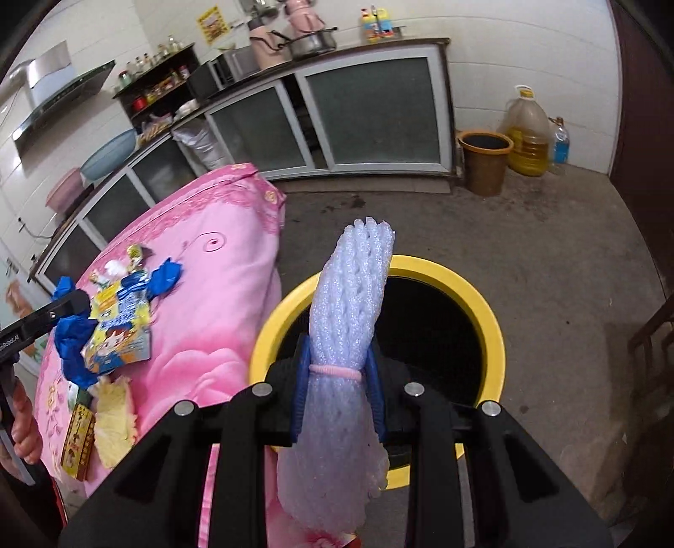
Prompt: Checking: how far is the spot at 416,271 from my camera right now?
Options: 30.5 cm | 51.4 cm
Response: 30.5 cm

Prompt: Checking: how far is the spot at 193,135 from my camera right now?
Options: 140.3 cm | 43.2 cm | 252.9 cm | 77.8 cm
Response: 140.3 cm

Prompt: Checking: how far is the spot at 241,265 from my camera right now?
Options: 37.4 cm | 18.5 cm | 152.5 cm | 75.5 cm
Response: 37.4 cm

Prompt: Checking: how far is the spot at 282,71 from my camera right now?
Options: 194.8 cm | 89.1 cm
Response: 89.1 cm

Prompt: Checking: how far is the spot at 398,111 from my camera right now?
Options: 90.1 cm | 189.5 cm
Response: 90.1 cm

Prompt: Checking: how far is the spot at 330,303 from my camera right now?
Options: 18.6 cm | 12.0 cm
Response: 12.0 cm

